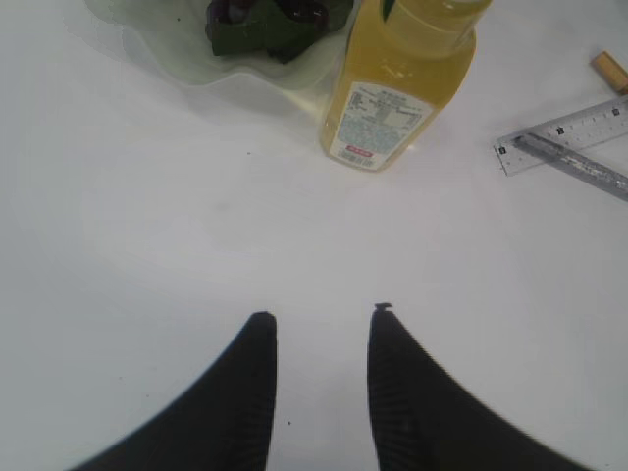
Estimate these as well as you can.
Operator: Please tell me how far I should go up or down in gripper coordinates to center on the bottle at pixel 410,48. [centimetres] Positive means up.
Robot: +6.7
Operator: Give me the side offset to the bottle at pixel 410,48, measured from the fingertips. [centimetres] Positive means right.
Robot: +3.9
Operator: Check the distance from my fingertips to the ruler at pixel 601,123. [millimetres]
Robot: 361
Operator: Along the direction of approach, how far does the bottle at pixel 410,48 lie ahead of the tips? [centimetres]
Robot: 12.6
